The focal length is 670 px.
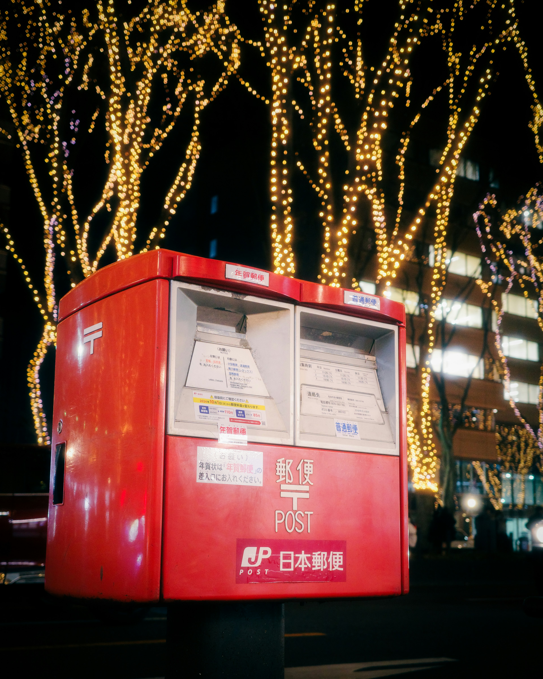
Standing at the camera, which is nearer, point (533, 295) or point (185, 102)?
point (185, 102)

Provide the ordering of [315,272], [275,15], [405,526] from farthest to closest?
[315,272] > [275,15] > [405,526]

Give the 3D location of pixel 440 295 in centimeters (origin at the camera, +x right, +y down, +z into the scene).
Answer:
(465, -120, 1838)

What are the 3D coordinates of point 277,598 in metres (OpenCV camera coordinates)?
(0.02, 0.95, 2.45)

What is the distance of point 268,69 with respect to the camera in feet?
51.1

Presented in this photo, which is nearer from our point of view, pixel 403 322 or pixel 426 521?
pixel 403 322

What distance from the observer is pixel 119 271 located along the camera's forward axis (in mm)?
2604

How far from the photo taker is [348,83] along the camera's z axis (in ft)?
59.3

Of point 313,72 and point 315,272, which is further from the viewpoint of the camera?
point 315,272

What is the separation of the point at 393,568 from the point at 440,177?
39.7 ft

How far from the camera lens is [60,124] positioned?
11906mm

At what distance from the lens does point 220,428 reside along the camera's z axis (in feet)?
7.94

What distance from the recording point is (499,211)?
26.6 m

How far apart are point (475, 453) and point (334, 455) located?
33636mm

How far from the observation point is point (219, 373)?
2.53 metres

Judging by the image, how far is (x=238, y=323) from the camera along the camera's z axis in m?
2.71

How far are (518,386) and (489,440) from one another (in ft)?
13.5

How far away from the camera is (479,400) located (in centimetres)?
3472

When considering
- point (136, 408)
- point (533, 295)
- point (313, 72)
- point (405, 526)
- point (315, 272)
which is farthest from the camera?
point (533, 295)

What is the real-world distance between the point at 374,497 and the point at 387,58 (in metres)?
10.1

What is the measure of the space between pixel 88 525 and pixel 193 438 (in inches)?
22.6

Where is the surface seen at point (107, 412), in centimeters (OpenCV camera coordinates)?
(-62, 28, 252)

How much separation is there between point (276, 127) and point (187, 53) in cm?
255
